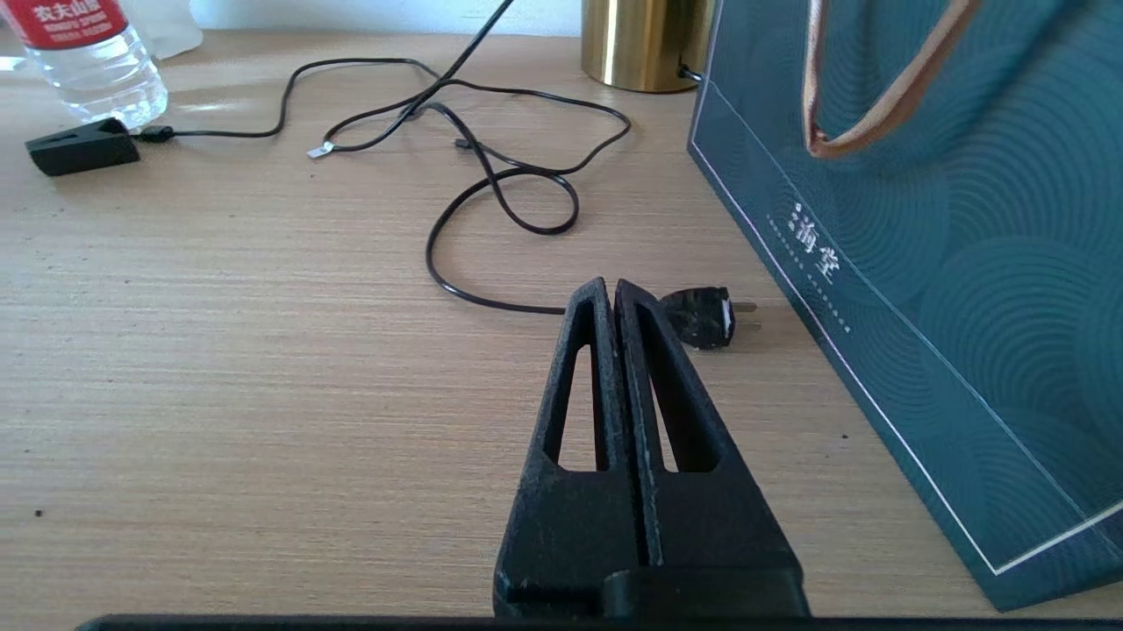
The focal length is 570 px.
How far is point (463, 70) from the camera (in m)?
0.48
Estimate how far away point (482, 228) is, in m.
0.34
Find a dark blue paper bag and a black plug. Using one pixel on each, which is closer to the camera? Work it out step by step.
Dark blue paper bag: at (920, 264), depth ~ 21.1 cm
Black plug: at (702, 318), depth ~ 27.1 cm
Compare the depths: 21.1 < 27.1
Closer to the camera: dark blue paper bag
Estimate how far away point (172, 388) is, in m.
0.26
